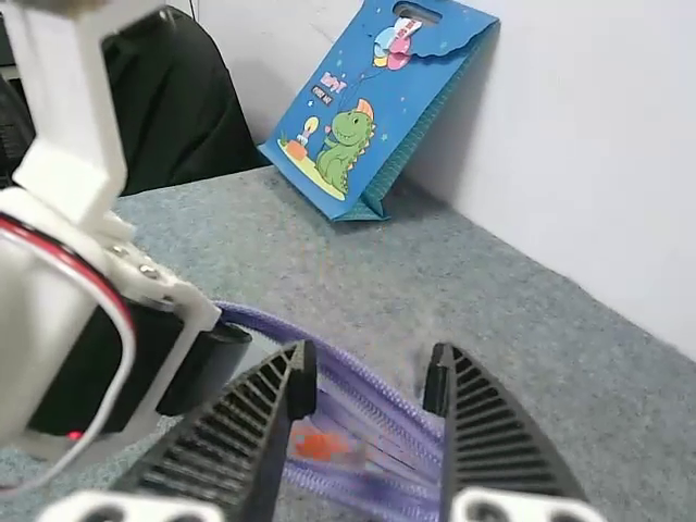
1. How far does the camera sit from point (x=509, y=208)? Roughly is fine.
Roughly 56 cm.
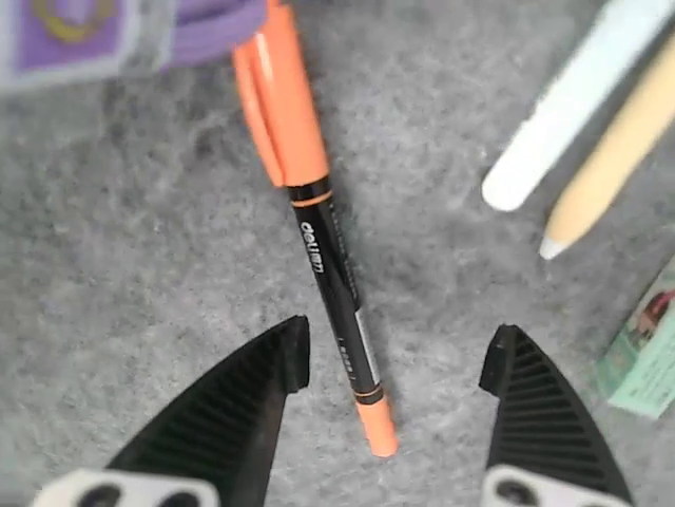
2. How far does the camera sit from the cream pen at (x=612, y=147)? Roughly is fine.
Roughly 12 cm.
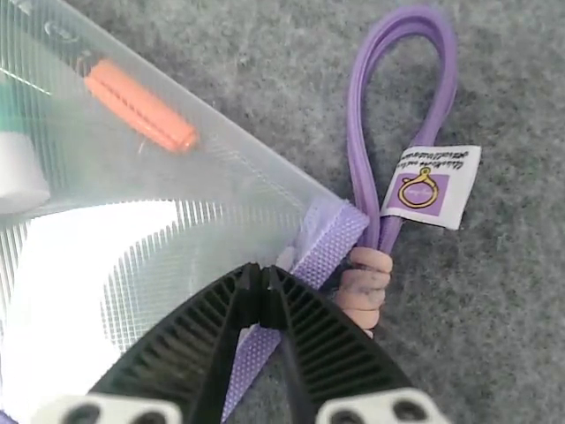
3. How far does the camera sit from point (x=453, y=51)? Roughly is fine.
Roughly 14 cm.
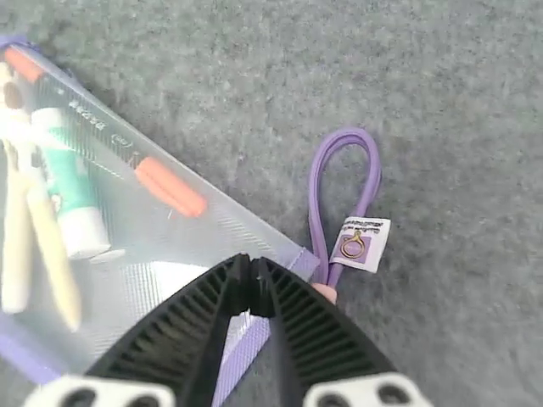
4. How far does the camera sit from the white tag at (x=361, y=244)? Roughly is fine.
Roughly 19 cm.
